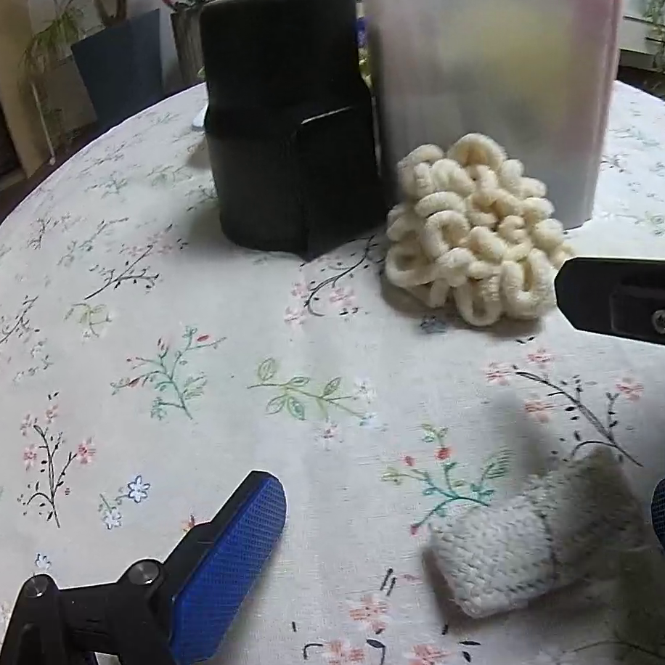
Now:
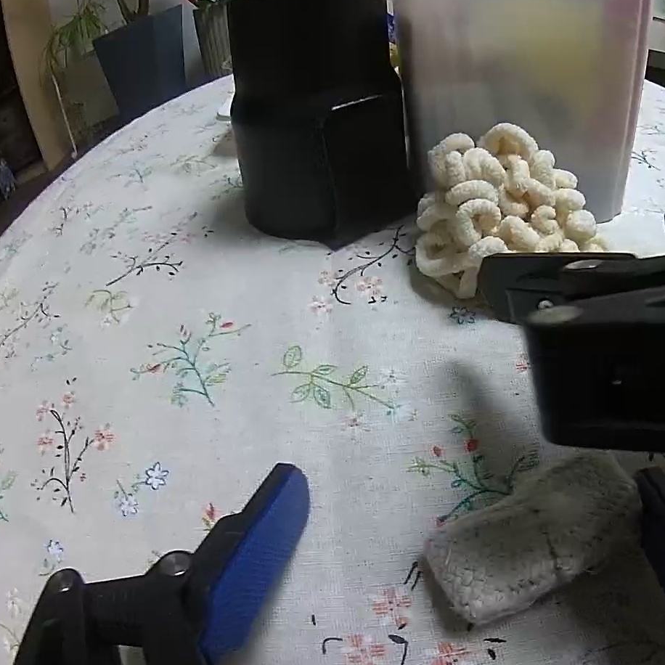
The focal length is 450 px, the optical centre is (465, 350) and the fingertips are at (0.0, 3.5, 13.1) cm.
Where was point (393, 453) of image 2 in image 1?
[367, 463]
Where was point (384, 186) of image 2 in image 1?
[355, 197]
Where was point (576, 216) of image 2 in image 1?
[544, 225]
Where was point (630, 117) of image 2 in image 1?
[599, 124]
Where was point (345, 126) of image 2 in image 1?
[316, 138]
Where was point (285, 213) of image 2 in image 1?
[259, 224]
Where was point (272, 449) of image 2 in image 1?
[248, 460]
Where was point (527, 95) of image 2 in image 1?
[496, 105]
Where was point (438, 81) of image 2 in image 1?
[409, 92]
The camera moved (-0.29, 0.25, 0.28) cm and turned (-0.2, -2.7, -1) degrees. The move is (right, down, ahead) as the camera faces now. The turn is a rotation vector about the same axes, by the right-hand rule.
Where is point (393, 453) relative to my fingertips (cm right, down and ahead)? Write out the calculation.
Same point in image 1: (367, 463)
Lens distortion: small
Corrected for the turn = (367, 463) rotated by (0.2, 2.7, 1) degrees = (387, 459)
Shift in x = 387 - 393 = -6 px, too small to triangulate
Estimated depth ~ 12.6 cm
Right of the camera = (x - centre x) * depth / focal length = (393 - 465) * 12.6 / 450 = -2.0 cm
Down from the camera = (y - centre y) * depth / focal length = (453 - 350) * 12.6 / 450 = 2.9 cm
Offset = (right, down, depth) - fingertips = (-2.0, 2.9, 12.6) - (0.0, 3.5, 13.1) = (-2.0, -0.6, -0.5) cm
Between the fingers? maybe
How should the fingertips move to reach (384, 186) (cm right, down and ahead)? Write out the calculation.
Same point in image 1: (355, 197)
Lens distortion: small
Corrected for the turn = (355, 197) rotated by (0.2, 2.7, 1) degrees = (380, 195)
Shift in y = 195 - 186 = 9 px, too small to triangulate
Estimated depth ~ 18.4 cm
Right of the camera ~ -3.5 cm
Down from the camera ~ -7.1 cm
Offset = (right, down, depth) - fingertips = (-3.5, -7.1, 18.4) - (0.0, 3.5, 13.1) = (-3.5, -10.6, 5.3) cm
Between the fingers? no
